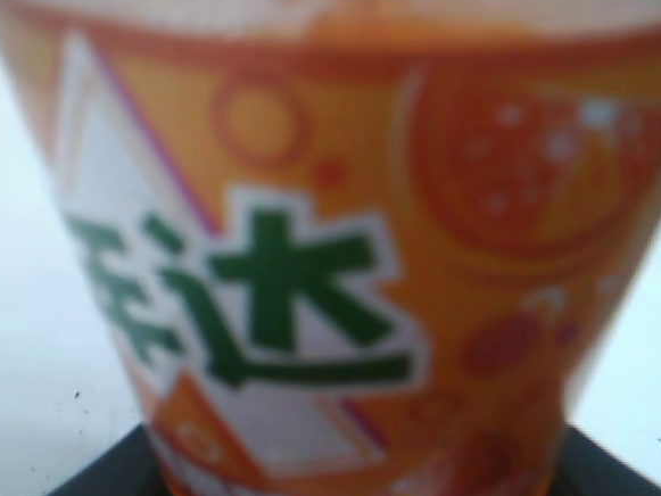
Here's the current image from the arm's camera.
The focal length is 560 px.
**From this vantage point, how far off is the surface at <38, 379>? (in centimeters) Leave out the unit.**
19.7

**The surface at <606, 383>: less than 8 cm from camera? Yes or no?**
no

**Please report the distance between the lens and the surface at <629, 416>. (in centimeters) Leave out the unit.**
18.9

**What's the range from the camera to the surface at <13, 494>? (in centimeters) Leave out the unit.**
16.6

**Give me the depth of the surface at <8, 476>. (in centimeters) Leave out the unit.**
16.8

**Estimate the camera's range to the surface at <23, 364>. (in centimeters) Leave out the unit.**
20.1

**Roughly how far is the surface at <629, 416> from the surface at <606, 383> in the actual scene? (in centimeters) Leave out the unit.**
1.3

**Give me the depth of the surface at <639, 339>. (in centimeters) Leave out the unit.**
21.3

